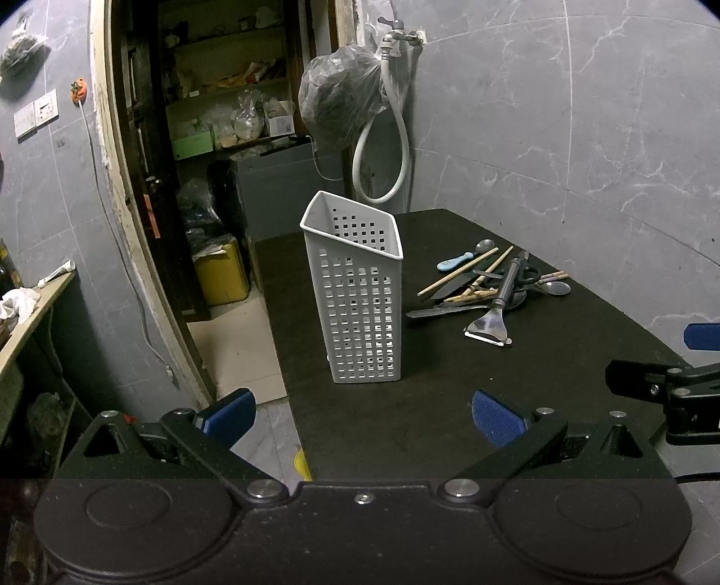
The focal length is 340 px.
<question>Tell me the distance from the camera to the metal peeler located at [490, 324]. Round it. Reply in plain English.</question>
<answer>Approximately 42 cm.</answer>
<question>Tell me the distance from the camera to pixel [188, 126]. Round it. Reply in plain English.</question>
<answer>Approximately 168 cm.</answer>
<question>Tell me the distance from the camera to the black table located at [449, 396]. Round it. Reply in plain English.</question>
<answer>Approximately 34 cm.</answer>
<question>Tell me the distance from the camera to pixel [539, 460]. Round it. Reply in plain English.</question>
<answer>Approximately 7 cm.</answer>
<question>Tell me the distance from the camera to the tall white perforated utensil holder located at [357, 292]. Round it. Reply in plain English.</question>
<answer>Approximately 29 cm.</answer>
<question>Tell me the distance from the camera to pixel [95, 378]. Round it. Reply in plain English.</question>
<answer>Approximately 94 cm.</answer>
